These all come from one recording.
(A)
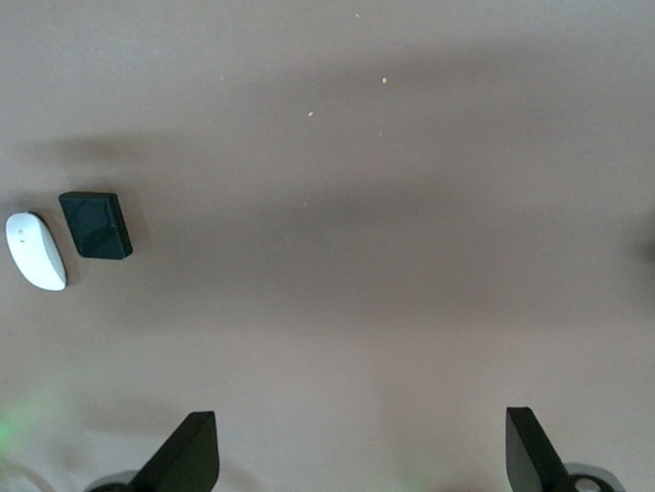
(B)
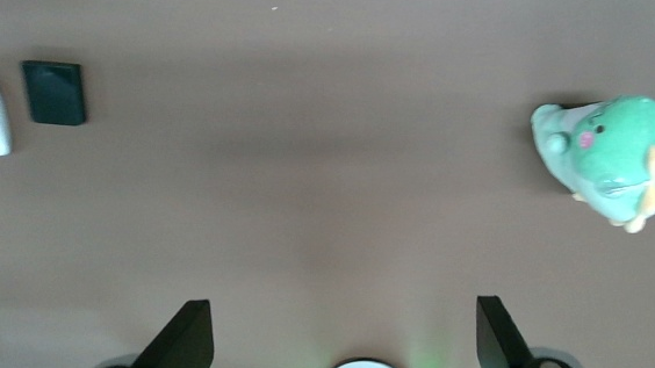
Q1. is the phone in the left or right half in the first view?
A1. left

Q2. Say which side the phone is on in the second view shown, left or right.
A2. left

